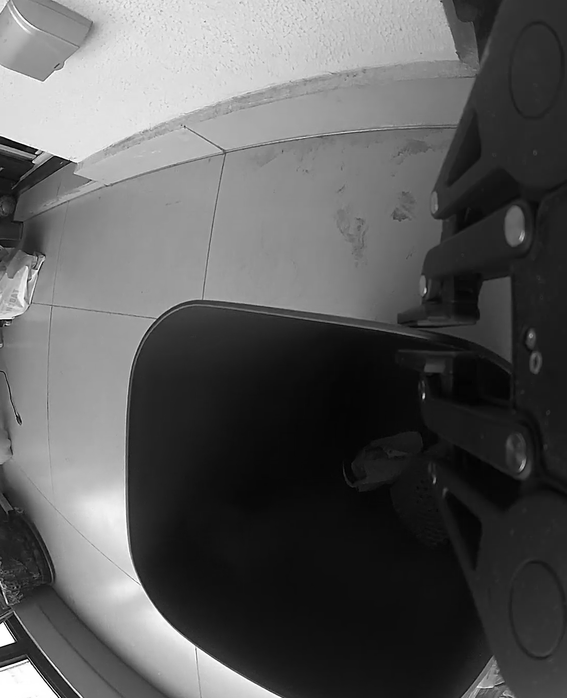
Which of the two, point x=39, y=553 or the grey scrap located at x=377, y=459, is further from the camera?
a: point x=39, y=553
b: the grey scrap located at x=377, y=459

a

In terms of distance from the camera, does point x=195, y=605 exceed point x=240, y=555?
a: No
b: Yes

a

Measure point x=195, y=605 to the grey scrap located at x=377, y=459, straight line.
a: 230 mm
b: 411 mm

a

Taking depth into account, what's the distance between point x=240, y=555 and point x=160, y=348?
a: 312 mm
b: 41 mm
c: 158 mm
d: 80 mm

c

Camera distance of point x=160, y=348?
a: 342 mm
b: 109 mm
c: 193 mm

c

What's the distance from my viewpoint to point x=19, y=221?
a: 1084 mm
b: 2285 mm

a

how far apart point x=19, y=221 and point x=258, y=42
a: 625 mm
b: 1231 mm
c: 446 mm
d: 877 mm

b

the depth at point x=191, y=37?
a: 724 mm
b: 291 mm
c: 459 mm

b

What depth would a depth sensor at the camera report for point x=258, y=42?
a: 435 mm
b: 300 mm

b

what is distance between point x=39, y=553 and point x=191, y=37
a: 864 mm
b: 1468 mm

b

